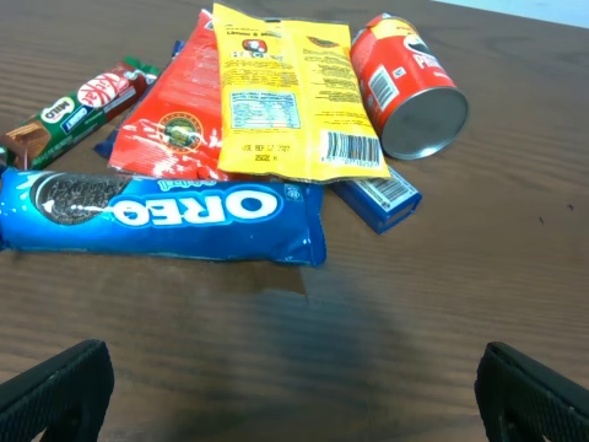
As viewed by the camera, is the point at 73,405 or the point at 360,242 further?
the point at 360,242

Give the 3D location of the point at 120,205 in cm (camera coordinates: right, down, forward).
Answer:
(-9.1, -0.8, 20.8)

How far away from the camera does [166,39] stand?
0.384 meters

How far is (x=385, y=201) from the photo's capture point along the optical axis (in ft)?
0.862

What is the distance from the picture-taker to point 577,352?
24.4cm

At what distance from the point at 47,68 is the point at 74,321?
9.26 inches

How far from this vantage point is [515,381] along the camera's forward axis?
79 millimetres

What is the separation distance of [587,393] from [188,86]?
270 millimetres

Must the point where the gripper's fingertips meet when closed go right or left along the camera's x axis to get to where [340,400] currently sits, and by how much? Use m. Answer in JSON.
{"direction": "right", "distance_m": 0.025}

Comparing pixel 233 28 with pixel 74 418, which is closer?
pixel 74 418

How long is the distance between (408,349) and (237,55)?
219mm

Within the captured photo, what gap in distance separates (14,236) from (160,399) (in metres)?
0.110

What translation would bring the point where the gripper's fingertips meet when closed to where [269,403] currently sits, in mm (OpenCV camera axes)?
(-11, 57, 103)

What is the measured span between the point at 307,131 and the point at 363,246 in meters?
0.084

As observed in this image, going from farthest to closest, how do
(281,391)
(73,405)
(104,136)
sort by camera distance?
(104,136), (281,391), (73,405)

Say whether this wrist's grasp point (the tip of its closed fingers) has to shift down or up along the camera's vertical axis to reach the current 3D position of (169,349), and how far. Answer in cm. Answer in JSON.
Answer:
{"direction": "down", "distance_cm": 3.3}

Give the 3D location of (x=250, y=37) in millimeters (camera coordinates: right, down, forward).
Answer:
(-31, -133, 288)

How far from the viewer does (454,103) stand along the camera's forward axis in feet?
0.952

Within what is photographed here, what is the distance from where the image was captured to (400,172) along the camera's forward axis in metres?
0.319

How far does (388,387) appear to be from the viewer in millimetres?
213

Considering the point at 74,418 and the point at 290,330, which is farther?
the point at 290,330

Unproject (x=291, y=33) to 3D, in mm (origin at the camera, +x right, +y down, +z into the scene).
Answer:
(-2, -144, 306)

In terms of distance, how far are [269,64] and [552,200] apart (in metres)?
0.253

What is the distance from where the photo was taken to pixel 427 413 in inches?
8.19

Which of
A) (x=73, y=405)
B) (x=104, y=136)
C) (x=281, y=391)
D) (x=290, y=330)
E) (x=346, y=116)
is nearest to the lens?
(x=73, y=405)

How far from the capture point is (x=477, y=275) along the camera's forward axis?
268 millimetres

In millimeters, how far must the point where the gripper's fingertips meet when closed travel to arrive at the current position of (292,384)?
122
